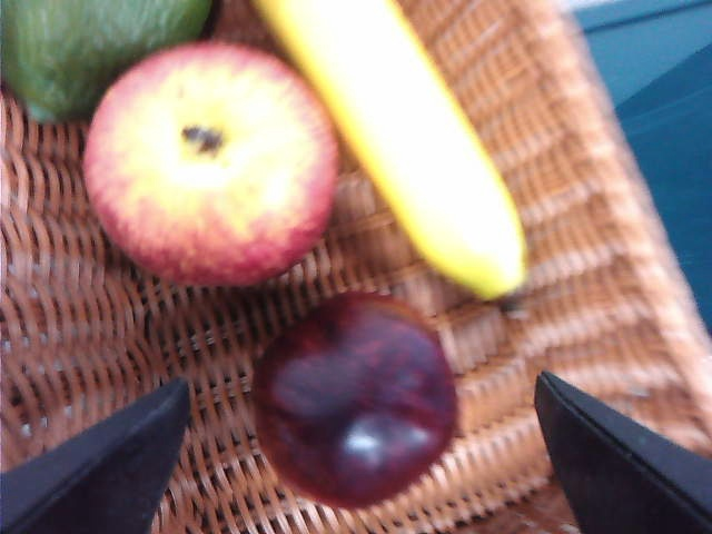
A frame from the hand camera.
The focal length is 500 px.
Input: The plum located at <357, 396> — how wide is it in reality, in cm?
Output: roughly 5.8 centimetres
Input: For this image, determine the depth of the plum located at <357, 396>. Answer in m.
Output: roughly 0.127 metres
